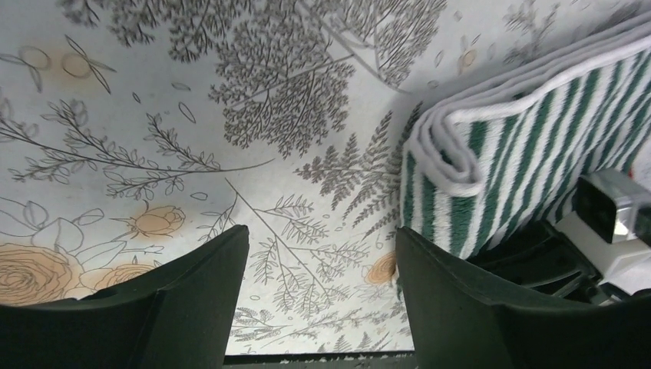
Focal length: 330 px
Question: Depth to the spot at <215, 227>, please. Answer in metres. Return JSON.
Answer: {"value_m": 0.157}

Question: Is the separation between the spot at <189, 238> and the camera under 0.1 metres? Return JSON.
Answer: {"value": false}

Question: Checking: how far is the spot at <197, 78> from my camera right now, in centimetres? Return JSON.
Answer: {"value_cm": 11.2}

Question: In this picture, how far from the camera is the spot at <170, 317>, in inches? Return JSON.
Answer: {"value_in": 3.0}

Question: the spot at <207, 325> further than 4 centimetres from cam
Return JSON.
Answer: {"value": true}

